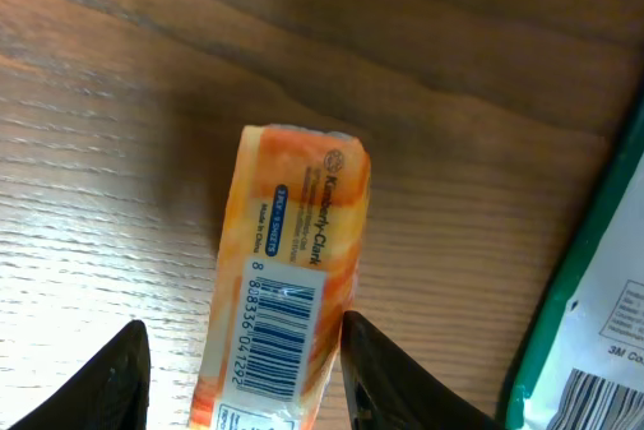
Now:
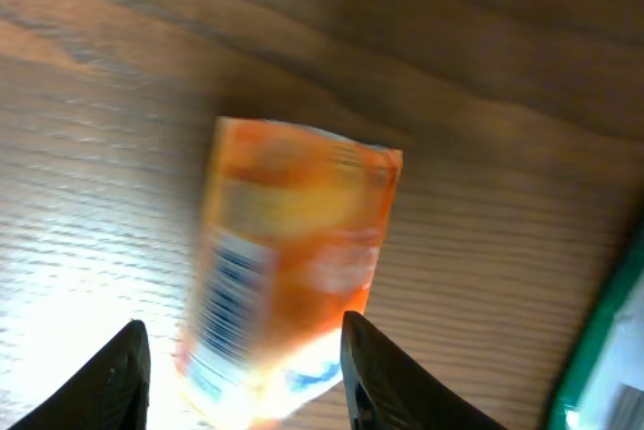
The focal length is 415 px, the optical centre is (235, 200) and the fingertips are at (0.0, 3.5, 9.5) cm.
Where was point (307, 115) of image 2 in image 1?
[257, 109]
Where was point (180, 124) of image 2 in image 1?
[123, 121]
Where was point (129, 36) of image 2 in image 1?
[62, 27]
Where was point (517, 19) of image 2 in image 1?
[466, 10]
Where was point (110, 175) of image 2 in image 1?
[48, 177]
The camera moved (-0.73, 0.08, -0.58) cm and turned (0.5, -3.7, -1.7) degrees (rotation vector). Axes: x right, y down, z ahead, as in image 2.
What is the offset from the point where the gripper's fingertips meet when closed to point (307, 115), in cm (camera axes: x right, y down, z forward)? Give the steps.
Match in image 1: (257, 109)
Lens distortion: small
Without the rotation = (257, 109) rotated by (-0.5, 3.7, 1.7) degrees = (287, 113)
Shift in x = 287 - 307 = -20 px
Pixels from centre = 287 - 235 = 52 px
Depth = (focal length · move right - pixels from centre · move ahead) / shift = (415 · (-0.73) - 52 · (-0.58)) / (-20) = (-302.95 - (-30.16)) / (-20) = -272.79 / (-20) = 13.6 cm
Right of the camera = (x - centre x) · depth / focal length = (307 - 235) · 13.6 / 415 = 2.4 cm
Down from the camera = (y - centre y) · depth / focal length = (115 - 200) · 13.6 / 415 = -2.8 cm
Offset = (right, down, depth) - fingertips = (2.4, -2.8, 13.6) - (0.0, 3.5, 9.5) = (2.4, -6.3, 4.1) cm
Would the fingertips close on that exact spot? no
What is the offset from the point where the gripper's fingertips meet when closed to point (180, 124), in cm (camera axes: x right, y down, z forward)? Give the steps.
Match in image 1: (123, 121)
Lens distortion: small
Without the rotation = (123, 121) rotated by (-0.5, 3.7, 1.7) degrees = (154, 123)
Shift in x = 154 - 180 = -26 px
Pixels from centre = 154 - 235 = -81 px
Depth = (focal length · move right - pixels from centre · move ahead) / shift = (415 · (-0.73) - (-81) · (-0.58)) / (-26) = (-302.95 - 46.98) / (-26) = -349.93 / (-26) = 13.5 cm
Right of the camera = (x - centre x) · depth / focal length = (180 - 235) · 13.5 / 415 = -1.8 cm
Down from the camera = (y - centre y) · depth / focal length = (124 - 200) · 13.5 / 415 = -2.5 cm
Offset = (right, down, depth) - fingertips = (-1.8, -2.5, 13.5) - (0.0, 3.5, 9.5) = (-1.8, -6.0, 4.0) cm
Would the fingertips close on that exact spot? no
